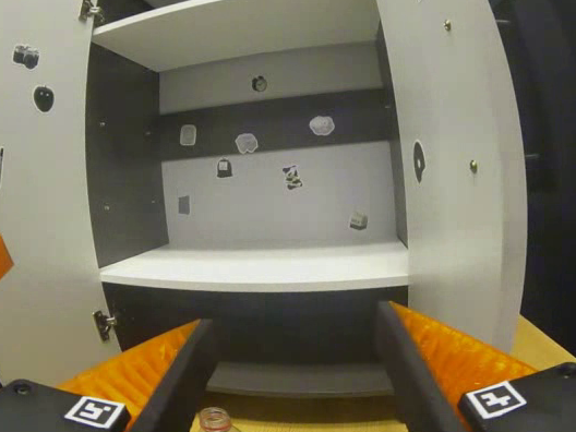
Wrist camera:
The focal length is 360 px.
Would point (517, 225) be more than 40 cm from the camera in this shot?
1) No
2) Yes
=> 1
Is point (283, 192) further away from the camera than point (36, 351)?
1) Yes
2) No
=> 1
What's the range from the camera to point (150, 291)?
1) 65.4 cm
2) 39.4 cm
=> 1
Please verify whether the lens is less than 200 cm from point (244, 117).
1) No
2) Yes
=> 2
